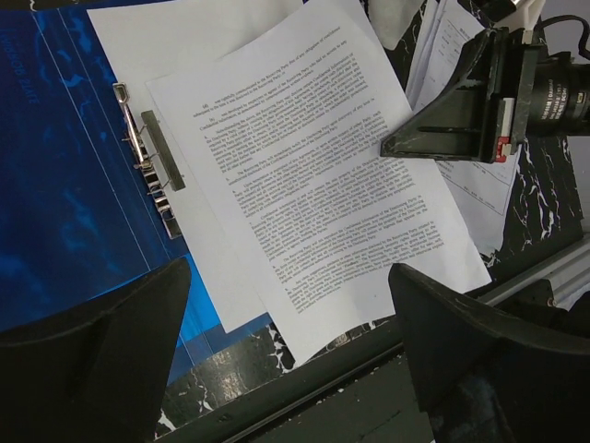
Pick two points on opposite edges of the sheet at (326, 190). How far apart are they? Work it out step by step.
Real span ≈ 30.2 cm
Edge pixels: (252, 42), (388, 314)
Span in pixels = √((388 − 252)² + (314 − 42)²) = 304 px
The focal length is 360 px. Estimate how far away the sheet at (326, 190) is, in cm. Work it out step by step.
Distance = focal length × real span / span in pixels = 360 × 30.2 / 304 = 35.8 cm
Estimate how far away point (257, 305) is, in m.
0.34
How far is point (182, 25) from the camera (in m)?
0.33
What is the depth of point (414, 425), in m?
0.42
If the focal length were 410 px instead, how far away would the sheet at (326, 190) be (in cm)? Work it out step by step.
Distance = focal length × real span / span in pixels = 410 × 30.2 / 304 = 40.7 cm
